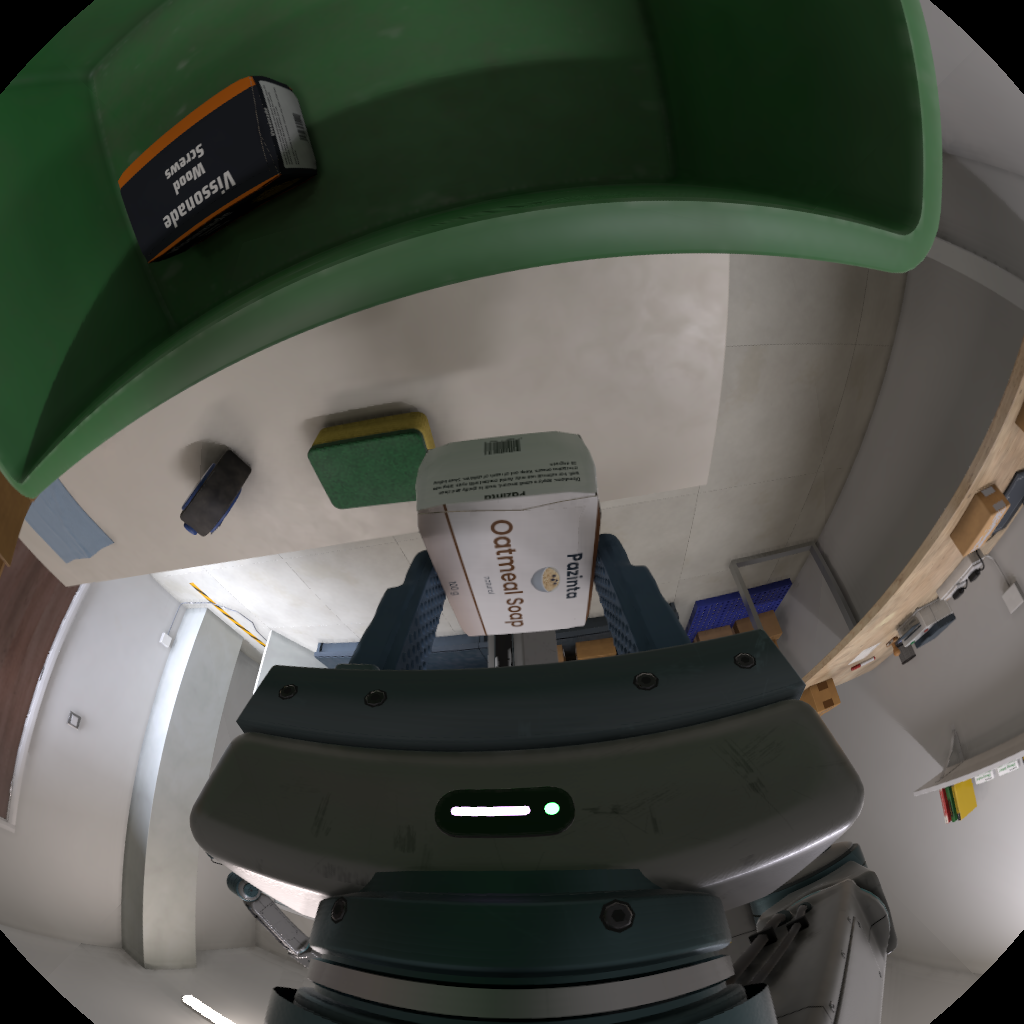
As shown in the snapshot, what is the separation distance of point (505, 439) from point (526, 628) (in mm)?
90

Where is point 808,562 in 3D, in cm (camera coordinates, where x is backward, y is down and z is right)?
(-203.6, 32.2, 189.0)

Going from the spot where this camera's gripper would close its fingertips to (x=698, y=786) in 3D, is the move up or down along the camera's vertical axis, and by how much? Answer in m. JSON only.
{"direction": "down", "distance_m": 0.017}

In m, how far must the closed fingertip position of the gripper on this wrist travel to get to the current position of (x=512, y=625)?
0.034

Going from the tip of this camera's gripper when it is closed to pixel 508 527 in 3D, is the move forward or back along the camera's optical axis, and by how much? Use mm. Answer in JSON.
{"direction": "back", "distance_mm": 35}

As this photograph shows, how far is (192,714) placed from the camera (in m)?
1.806

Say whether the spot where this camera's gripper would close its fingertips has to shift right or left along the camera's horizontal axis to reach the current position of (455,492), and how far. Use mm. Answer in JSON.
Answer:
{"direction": "left", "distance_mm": 20}

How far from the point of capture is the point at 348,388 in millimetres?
272

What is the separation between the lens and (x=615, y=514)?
1.681m

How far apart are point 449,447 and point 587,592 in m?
0.080

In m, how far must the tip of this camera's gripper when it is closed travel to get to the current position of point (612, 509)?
1.555

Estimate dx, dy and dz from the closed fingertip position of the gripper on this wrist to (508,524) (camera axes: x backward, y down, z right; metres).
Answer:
(0.036, -0.017, -0.003)

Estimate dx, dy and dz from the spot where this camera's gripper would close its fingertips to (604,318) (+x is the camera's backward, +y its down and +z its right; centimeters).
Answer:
(-8.0, -15.2, 6.0)

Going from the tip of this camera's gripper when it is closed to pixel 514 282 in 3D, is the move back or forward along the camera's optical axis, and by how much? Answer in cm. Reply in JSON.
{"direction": "forward", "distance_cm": 6.2}

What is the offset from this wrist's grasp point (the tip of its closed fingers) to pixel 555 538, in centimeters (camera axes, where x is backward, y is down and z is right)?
(3.0, -1.2, 1.2)

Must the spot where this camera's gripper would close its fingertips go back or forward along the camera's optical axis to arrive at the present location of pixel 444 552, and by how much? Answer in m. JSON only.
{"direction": "back", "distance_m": 0.027}

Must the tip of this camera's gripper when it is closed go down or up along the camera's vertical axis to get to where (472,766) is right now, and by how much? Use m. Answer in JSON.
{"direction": "down", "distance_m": 0.017}

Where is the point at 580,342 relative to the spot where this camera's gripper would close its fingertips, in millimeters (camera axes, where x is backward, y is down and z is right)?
(-93, -139, 45)

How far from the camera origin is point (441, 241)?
0.206 feet

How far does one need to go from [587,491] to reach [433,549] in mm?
55
